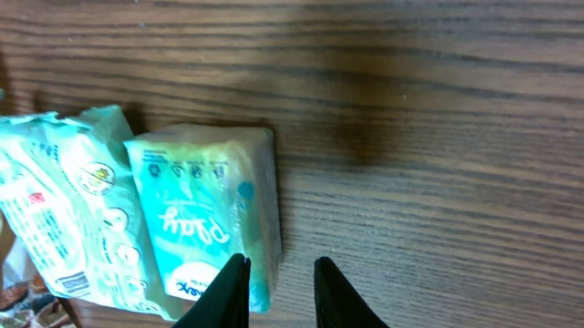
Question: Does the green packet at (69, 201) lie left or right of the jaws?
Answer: Hmm, left.

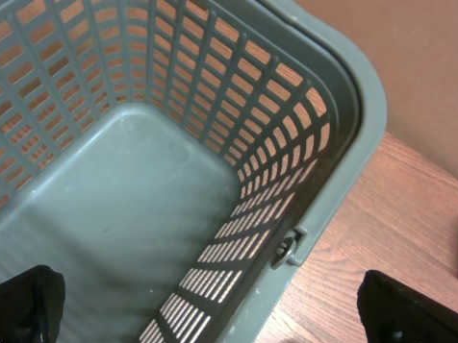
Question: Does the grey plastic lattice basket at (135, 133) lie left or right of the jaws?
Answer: Hmm, left.

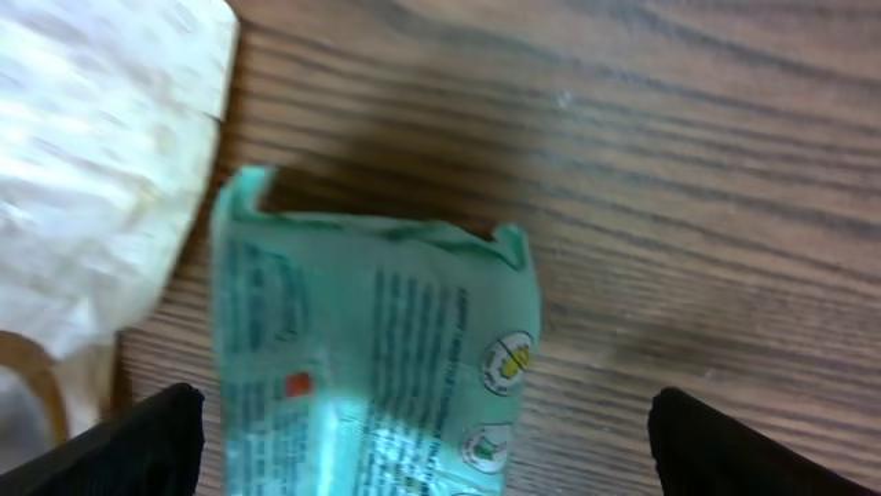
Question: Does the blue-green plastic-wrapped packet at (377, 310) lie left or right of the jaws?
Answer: Hmm, left.

